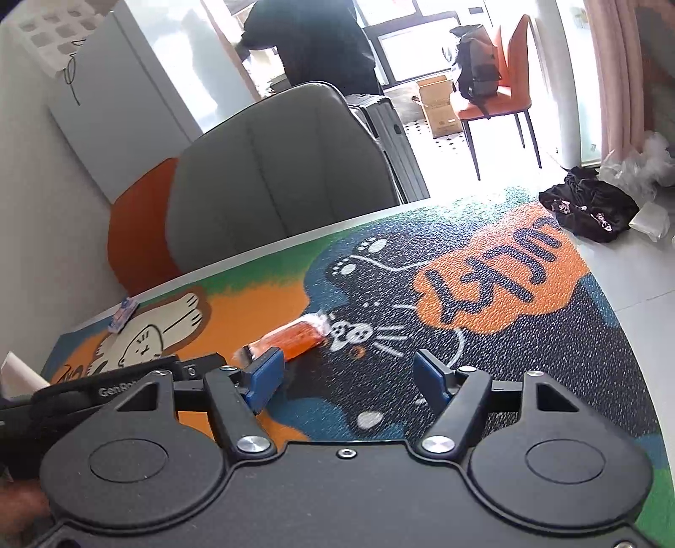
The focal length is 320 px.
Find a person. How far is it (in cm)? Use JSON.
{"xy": [312, 42], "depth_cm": 114.3}
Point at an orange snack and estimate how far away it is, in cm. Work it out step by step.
Position in the image: (295, 337)
Edge pixels: (275, 329), (290, 359)
Size in the image = sqrt((290 - 275)**2 + (359 - 329)**2) = 34 px
True size ~ 2.8 cm
Depth = focal length * true size / size in the image = 320 * 2.8 / 34 = 26.4 cm
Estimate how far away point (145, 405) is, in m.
0.073
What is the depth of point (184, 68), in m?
0.691
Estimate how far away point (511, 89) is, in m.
1.215
